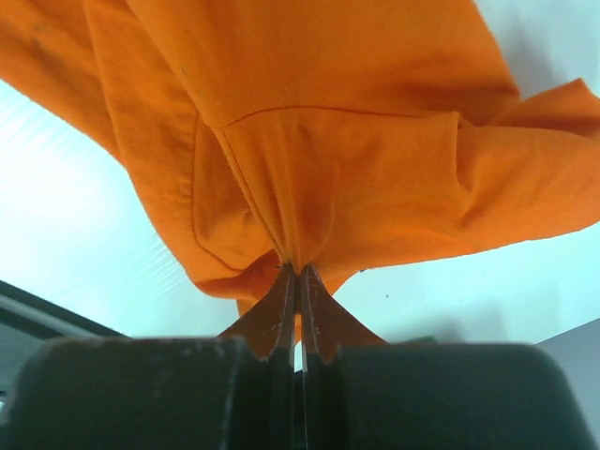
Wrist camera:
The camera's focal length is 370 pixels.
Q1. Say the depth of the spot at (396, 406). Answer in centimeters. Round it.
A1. 3

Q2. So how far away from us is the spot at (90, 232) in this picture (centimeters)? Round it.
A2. 22

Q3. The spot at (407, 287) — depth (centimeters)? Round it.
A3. 30

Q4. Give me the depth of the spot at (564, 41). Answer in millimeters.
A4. 183

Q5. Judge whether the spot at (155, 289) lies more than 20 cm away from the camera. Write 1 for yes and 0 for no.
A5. 1

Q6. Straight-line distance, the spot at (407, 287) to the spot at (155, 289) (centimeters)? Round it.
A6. 20

